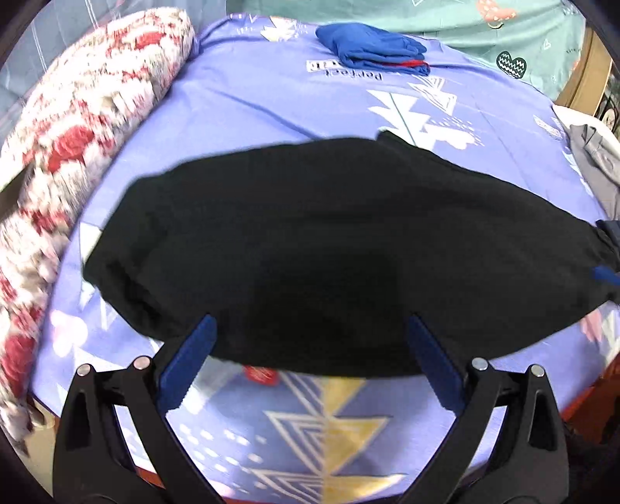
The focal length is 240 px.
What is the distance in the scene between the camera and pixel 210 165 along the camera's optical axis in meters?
0.202

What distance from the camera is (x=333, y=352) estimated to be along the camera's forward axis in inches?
5.26

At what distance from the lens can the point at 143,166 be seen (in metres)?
0.241

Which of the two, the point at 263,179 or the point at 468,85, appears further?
the point at 468,85

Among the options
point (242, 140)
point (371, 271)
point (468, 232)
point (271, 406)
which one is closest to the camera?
point (271, 406)

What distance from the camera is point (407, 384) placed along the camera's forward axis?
0.415 ft

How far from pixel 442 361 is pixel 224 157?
228 mm

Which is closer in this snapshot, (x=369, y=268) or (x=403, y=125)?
(x=369, y=268)

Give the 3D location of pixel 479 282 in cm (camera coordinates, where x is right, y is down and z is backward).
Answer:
(13.6, 2.9, -15.5)

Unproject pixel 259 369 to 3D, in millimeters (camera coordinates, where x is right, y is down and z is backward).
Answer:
(-31, 77, -133)

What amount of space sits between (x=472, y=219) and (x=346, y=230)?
0.421 ft

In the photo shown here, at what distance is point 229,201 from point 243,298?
0.268 feet

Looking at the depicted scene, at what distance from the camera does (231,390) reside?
124 mm

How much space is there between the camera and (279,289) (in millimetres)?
146

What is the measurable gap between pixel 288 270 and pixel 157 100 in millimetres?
428

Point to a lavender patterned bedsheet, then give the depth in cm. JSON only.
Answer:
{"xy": [271, 101], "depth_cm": 29.2}

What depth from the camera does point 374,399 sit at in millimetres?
122

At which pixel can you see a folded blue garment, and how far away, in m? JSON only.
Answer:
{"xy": [372, 49], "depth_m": 0.291}

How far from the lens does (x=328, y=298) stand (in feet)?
0.476
